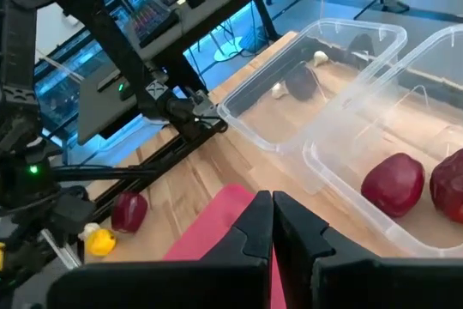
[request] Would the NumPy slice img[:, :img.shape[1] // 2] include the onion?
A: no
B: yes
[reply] B: yes
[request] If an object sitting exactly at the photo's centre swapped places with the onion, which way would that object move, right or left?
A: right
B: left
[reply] B: left
